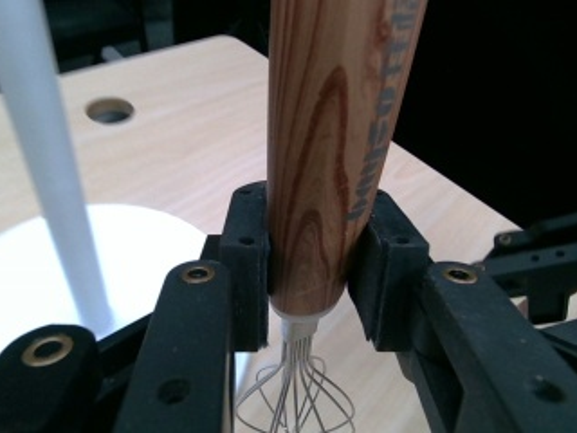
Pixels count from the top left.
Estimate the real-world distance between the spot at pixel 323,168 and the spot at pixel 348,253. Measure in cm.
2.5 cm
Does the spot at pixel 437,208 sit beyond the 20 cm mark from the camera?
yes
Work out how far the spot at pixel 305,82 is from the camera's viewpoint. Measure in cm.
6.8 cm
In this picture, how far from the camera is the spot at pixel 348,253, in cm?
9.3 cm
